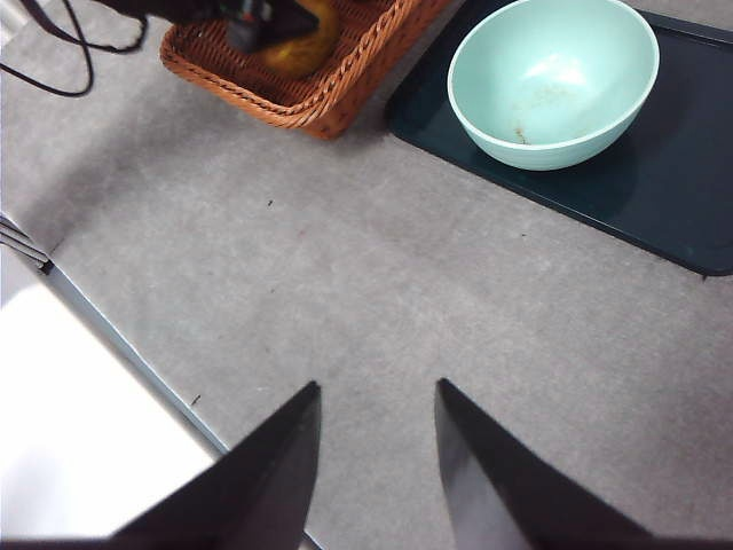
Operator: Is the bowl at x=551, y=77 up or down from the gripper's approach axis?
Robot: Move the gripper up.
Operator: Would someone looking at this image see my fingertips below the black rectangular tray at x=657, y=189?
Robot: Yes.
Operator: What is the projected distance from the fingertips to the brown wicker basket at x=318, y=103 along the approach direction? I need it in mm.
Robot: Approx. 265 mm.
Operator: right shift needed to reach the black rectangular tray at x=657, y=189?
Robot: Yes.
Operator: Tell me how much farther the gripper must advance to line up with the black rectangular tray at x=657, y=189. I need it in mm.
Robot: Estimated 211 mm.
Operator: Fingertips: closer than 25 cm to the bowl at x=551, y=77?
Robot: No.
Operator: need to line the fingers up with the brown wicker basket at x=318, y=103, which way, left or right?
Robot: I'm going with left.
